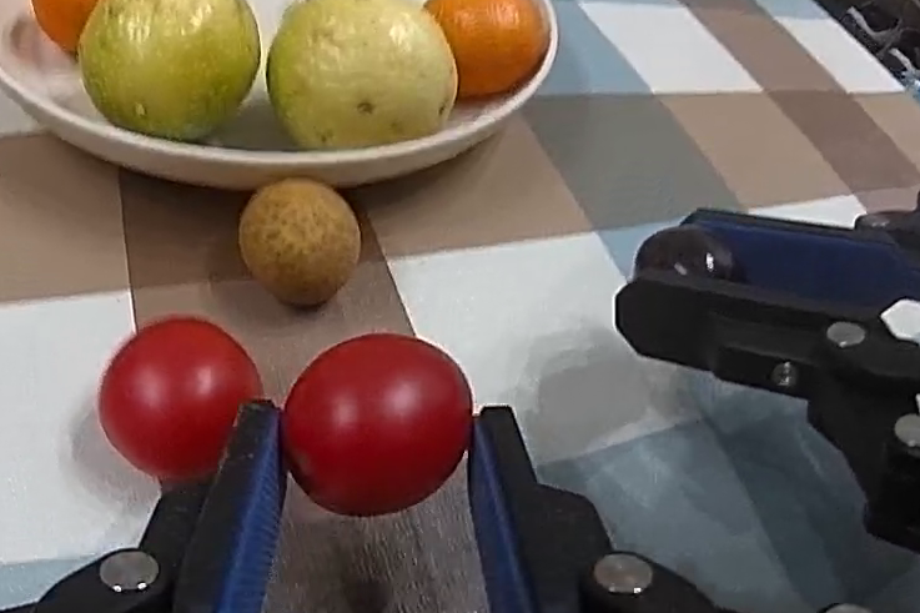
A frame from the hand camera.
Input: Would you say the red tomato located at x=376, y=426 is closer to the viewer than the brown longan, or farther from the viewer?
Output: closer
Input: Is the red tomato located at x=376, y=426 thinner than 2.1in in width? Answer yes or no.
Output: Yes
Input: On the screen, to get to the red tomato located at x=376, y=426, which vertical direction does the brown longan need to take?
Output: down
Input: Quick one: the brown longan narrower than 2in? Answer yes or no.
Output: Yes
